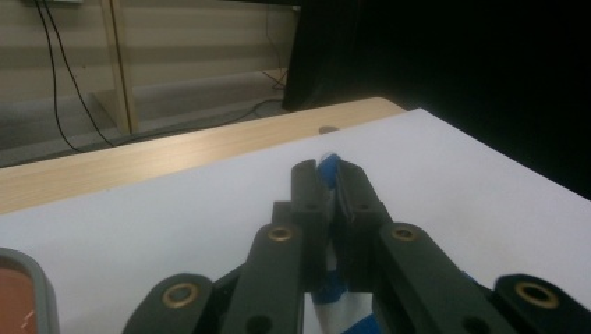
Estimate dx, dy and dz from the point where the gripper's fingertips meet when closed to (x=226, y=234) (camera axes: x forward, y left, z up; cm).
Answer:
(18.2, 7.7, -5.8)

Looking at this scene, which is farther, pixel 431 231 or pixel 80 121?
pixel 80 121

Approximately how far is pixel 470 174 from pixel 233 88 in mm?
1782

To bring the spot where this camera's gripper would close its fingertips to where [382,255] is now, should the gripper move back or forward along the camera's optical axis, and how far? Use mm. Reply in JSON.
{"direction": "back", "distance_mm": 44}

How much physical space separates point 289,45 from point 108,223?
1.702 meters

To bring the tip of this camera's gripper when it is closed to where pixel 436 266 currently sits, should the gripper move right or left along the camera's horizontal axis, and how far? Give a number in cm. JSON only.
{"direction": "right", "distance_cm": 1.9}

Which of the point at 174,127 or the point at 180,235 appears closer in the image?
the point at 180,235

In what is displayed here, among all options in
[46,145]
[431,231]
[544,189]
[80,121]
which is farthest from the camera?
[80,121]

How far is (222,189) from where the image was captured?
1.122 ft

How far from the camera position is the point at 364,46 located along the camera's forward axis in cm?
143.1

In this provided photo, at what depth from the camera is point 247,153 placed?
40.5 cm

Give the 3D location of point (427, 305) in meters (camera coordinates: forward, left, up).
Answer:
(0.050, -0.022, -0.023)

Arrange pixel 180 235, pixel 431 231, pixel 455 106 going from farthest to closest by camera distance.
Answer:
1. pixel 455 106
2. pixel 431 231
3. pixel 180 235

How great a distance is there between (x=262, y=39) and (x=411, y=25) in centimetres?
78.5

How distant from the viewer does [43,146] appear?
1.246 metres

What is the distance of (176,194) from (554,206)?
53.4 centimetres

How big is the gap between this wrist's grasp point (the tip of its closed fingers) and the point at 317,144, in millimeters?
349

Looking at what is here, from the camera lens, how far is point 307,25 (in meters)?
1.373

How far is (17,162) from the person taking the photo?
115.6cm

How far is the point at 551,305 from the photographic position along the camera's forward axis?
0.053 metres

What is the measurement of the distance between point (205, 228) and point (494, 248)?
1.074ft

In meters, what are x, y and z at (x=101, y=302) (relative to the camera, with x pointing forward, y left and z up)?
(0.223, 0.145, -0.101)

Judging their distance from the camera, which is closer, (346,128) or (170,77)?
(346,128)

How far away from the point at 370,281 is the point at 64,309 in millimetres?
240

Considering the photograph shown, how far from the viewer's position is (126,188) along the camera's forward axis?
314mm

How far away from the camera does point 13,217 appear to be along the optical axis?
0.858ft

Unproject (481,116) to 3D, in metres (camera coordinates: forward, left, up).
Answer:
(1.000, -0.617, 0.170)
